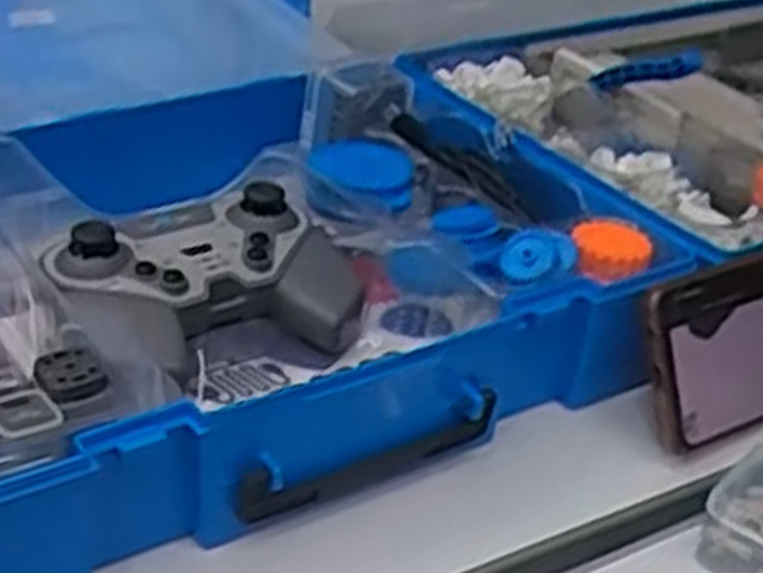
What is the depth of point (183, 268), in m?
0.513
